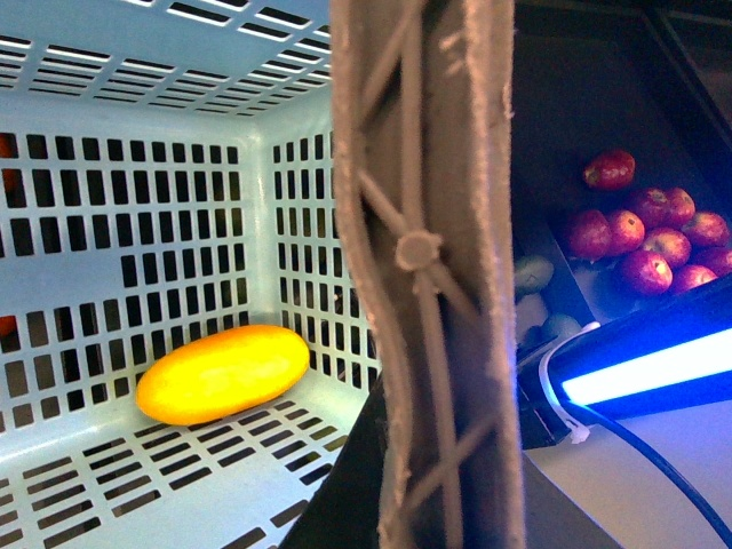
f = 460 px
- From where this photo was taken, how far away is the yellow mango at pixel (x=232, y=371)? (in cm) Answer in a sentence.
- The range from the camera to the yellow mango at pixel (x=232, y=371) is 31.0 cm.
- the yellow mango at pixel (x=232, y=371), width
(in cm) Answer in a sentence.
- Edge to edge, the yellow mango at pixel (x=232, y=371) spans 5.4 cm.
- Actual length of the yellow mango at pixel (x=232, y=371), please. (in cm) Answer in a sentence.
- The estimate for the length of the yellow mango at pixel (x=232, y=371) is 11.7 cm.
